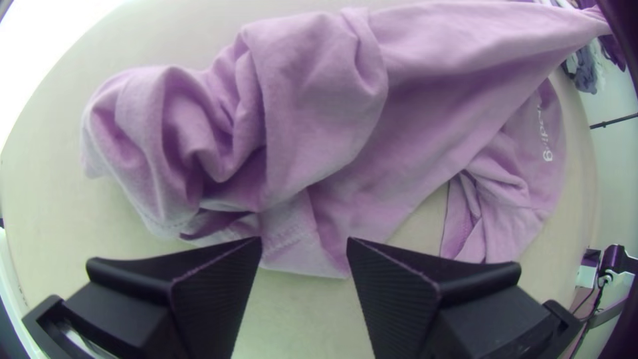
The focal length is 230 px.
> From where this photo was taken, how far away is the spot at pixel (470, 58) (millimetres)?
88 mm
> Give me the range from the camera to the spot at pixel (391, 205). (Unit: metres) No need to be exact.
0.12 m
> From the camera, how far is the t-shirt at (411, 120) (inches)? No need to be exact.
4 in
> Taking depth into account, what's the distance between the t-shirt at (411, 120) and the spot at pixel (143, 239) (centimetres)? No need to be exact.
18 cm
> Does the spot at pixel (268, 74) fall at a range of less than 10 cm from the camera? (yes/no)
yes
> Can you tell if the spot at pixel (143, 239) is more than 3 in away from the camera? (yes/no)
yes
